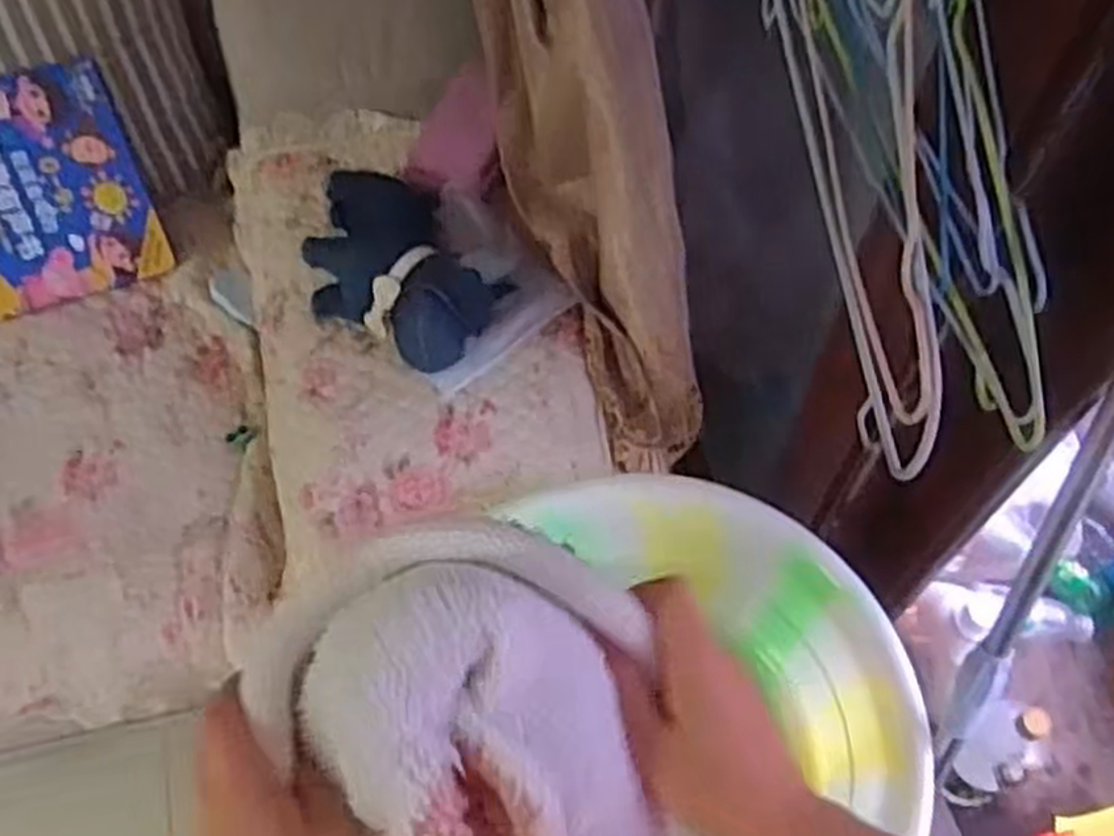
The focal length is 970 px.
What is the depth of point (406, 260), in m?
0.935
